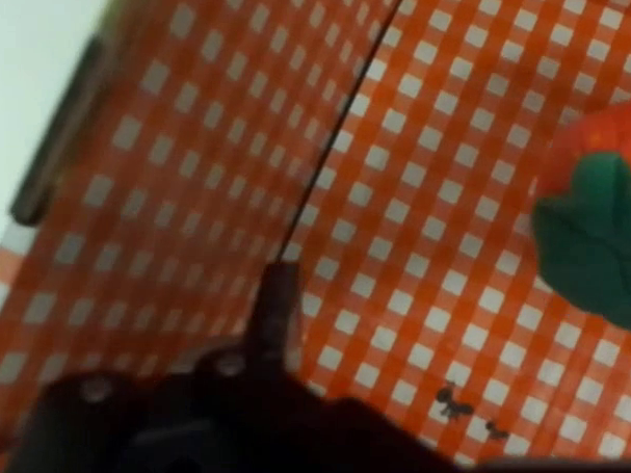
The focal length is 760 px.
Okay, the spot at 315,2 versus the spot at 226,7: which one's closer to the camera?
Answer: The spot at 226,7.
Okay, the wall at 229,128 versus the spot at 282,424: which one's closer to the camera?
Answer: The spot at 282,424.
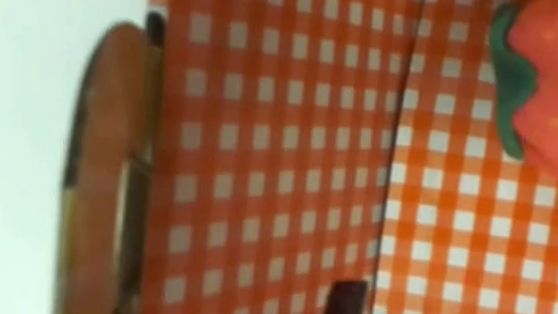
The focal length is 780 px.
Okay, the spot at 354,300 versus the spot at 546,204: which one's closer to the camera?
Answer: The spot at 354,300.
Okay, the spot at 56,2 versus the spot at 501,161: which one's closer to the camera?
Answer: The spot at 501,161.
